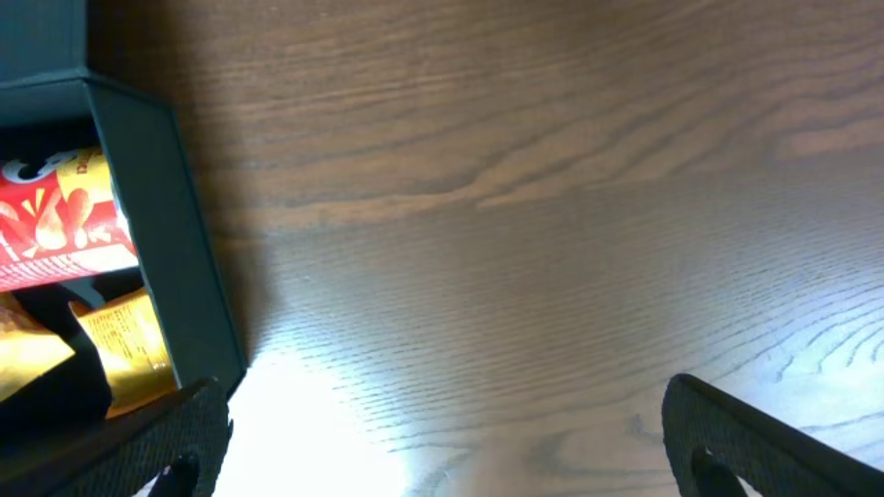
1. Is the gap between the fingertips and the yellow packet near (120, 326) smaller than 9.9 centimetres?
No
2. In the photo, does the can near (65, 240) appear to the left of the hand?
Yes
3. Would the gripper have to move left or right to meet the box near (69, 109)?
Left
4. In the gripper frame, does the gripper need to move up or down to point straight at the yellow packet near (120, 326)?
Down
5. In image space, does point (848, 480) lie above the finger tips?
No
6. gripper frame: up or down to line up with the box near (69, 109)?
Up
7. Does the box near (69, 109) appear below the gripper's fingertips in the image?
No
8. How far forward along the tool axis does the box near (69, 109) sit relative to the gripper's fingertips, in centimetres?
16.0 centimetres
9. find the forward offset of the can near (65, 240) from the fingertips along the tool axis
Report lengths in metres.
0.108 metres
